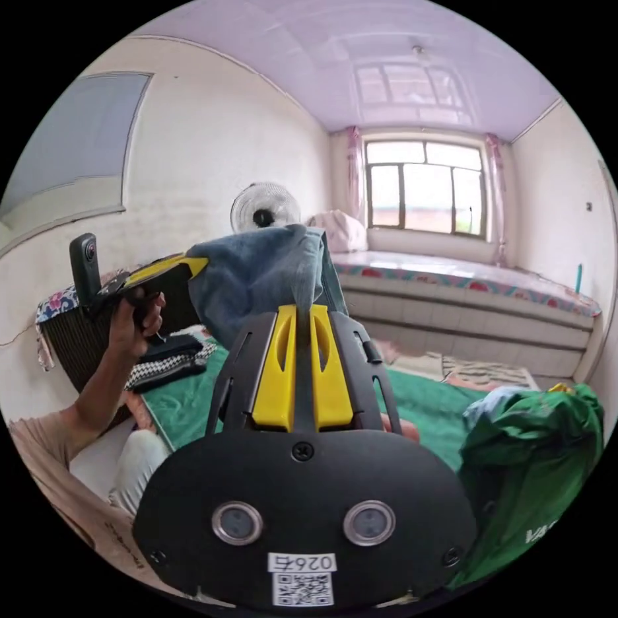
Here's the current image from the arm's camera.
I want to know how far pixel <216, 170> is from the camera. Roughly is fine. Say it as you would aloud.
one hundred thirty-one centimetres
Less than 700 centimetres between the lens and pixel <387, 227>?
yep
For this image, determine the depth of pixel <455, 277>. Roughly is fine. Say it as you would aloud.
one hundred thirteen centimetres
Tell me the distance from the viewpoint to pixel <452, 237>. Roughly is fine. Say it as you would aloud.
two hundred fifty-eight centimetres
quick check: pixel <402, 203> or pixel <236, 155> closer to cam?
pixel <236, 155>
What distance separates pixel <199, 362> from the camera? Roughly is fine. Say it as you would aloud.
eighty-seven centimetres
Estimate the real-world distance between pixel <387, 227> and pixel <455, 277>. Roughly is fine. Say it as you would aloud.
two hundred forty-eight centimetres
